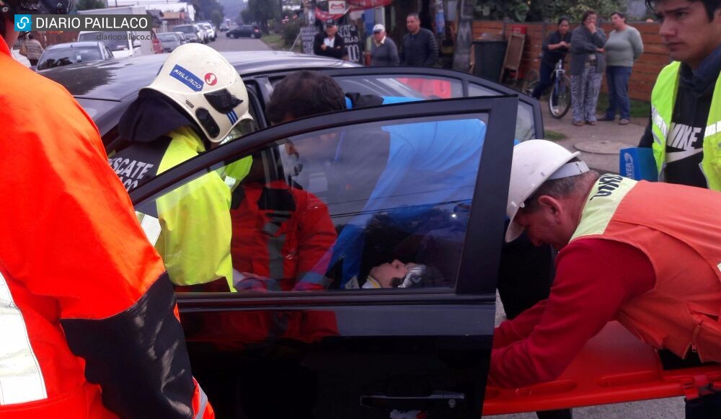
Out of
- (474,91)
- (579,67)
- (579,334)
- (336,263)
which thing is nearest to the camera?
(579,334)

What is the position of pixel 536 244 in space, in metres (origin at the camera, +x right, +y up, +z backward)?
(0.53, -0.11, -1.84)

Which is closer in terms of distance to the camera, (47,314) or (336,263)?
(47,314)

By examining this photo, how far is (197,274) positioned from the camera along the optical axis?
186 centimetres

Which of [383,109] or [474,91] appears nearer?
[383,109]

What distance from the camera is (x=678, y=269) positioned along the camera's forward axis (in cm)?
155

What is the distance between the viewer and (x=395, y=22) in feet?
60.2

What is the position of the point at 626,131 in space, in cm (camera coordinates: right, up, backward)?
(377, 110, -868)

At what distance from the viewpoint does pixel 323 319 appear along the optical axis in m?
1.69

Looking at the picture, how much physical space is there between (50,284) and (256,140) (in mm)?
910

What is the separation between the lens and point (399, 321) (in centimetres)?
165

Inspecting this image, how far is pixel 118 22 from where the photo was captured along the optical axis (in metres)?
6.26

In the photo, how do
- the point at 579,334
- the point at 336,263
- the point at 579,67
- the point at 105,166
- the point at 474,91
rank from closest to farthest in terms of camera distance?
the point at 105,166
the point at 579,334
the point at 336,263
the point at 474,91
the point at 579,67

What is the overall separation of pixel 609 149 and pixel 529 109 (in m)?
5.31

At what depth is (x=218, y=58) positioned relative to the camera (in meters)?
2.30

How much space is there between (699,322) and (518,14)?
557 inches

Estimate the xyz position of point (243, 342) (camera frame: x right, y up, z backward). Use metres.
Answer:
(-0.33, -0.37, -1.71)

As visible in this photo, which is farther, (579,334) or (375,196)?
(375,196)

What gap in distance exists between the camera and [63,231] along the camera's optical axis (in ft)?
3.11

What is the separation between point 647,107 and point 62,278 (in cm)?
1063

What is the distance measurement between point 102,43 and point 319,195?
1393cm

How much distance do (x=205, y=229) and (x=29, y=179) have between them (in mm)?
908

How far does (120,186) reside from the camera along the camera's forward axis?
106 cm
